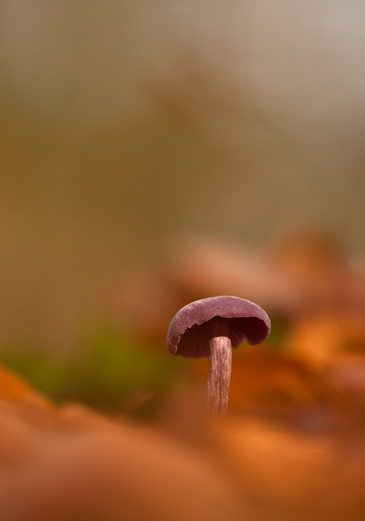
What's the distance from my viewpoint to the mushroom stem seen at column 219, row 367? Answer in inches. Tell me briefly.
Estimated at 7.4 inches.

What's the distance from my viewpoint to the mushroom seen at column 217, row 338? Answer in inches. Tell me briefly.
Estimated at 7.7 inches.

What's the distance from my viewpoint to the spot at pixel column 291, row 376? Answer in inches. Tell me briefly.
Estimated at 7.6 inches.

